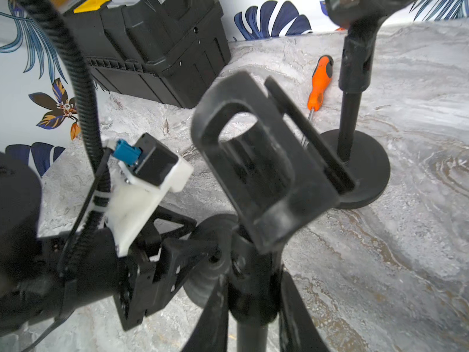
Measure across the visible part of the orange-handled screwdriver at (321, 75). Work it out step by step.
Physical size ≈ 10.6 cm
Endpoints: (315, 110), (326, 54)
Apparent size = sqrt((326 - 315)^2 + (110 - 54)^2) = 57 px
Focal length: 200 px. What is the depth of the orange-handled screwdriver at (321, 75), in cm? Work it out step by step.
Distance from the camera = focal length * physical size / apparent size = 200 * 10.6 / 57 = 37.2 cm
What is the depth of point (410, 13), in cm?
40.0
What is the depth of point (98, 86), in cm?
60.3
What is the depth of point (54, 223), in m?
0.387
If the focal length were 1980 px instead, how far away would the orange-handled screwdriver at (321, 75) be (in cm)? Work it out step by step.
Distance from the camera = focal length * physical size / apparent size = 1980 * 10.6 / 57 = 368.2 cm
